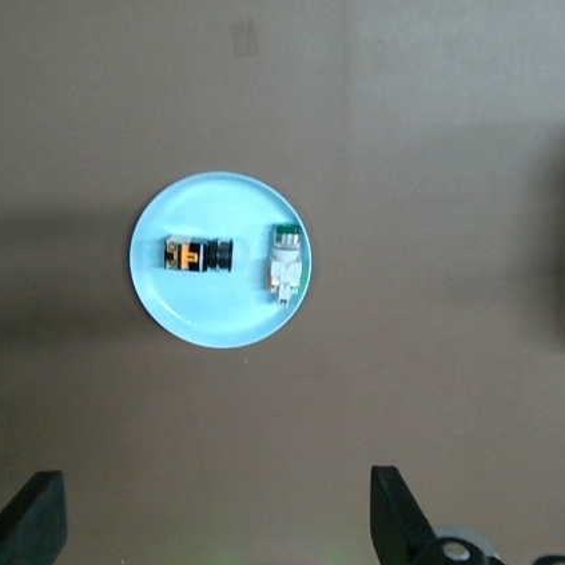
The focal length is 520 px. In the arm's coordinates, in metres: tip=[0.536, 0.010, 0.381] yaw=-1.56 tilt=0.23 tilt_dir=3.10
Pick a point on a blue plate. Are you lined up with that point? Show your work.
Blue plate: pixel (221, 310)
Going straight down, the gripper lands at: (247, 227)
Error right in the image ~ -0.031 m
Error up in the image ~ -0.091 m
Image right, in the arm's axes = (cos(yaw), sin(yaw)) = (cos(-1.56), sin(-1.56)) = (0.011, -1.000)
Image up, in the arm's axes = (-sin(yaw), cos(yaw)) = (1.000, 0.011)
Move = error right * image right + error up * image up = -0.031 * (0.011, -1.000) + (-0.091) * (1.000, 0.011) = (-0.091, 0.030) m
Goal = tip + move = (0.536, 0.010) + (-0.091, 0.030) = (0.445, 0.040) m
Distance to move = sqrt((-0.091)**2 + 0.030**2) = 0.096 m
Lined up (within 0.02 m)? 0.096 >= 0.02, so no
